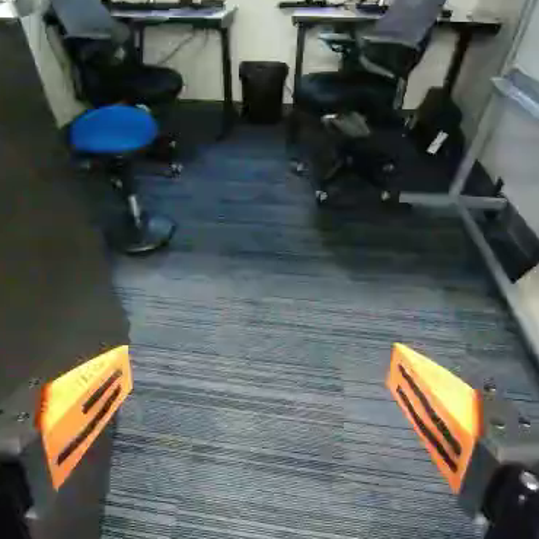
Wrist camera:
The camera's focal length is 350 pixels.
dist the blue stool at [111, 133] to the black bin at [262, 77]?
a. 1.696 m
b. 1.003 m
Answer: a
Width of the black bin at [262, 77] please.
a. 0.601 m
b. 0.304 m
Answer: b
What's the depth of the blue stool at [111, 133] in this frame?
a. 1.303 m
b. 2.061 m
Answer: a
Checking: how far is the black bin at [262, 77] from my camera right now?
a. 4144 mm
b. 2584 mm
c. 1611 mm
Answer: b
